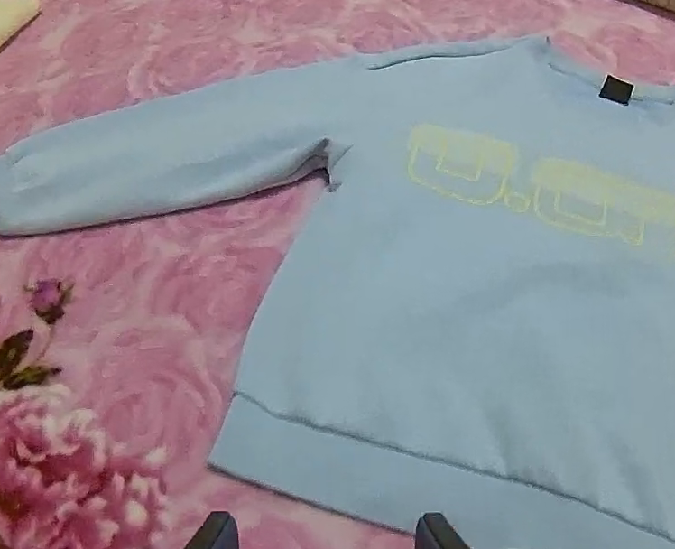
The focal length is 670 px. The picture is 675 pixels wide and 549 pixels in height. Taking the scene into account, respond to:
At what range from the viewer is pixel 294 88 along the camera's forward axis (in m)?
0.67

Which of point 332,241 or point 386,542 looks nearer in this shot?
point 386,542

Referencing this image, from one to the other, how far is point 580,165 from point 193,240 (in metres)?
0.37

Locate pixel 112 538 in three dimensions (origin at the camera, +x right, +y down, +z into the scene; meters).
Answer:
(-0.162, 0.184, 0.427)

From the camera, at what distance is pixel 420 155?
61.5 cm

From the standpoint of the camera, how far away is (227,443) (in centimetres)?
45.8

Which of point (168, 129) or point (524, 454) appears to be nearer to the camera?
point (524, 454)

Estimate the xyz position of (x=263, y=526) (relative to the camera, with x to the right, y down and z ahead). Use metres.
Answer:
(-0.051, 0.171, 0.427)

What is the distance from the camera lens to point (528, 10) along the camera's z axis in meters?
0.76

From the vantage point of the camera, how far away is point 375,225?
570 mm

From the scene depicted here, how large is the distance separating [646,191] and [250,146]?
377 mm

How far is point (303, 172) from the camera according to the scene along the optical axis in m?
0.61

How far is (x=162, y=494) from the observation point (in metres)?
0.44

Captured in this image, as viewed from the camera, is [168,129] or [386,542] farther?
[168,129]

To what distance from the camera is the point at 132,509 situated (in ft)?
1.44

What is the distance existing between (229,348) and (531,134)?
1.173 ft

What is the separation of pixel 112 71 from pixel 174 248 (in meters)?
0.29
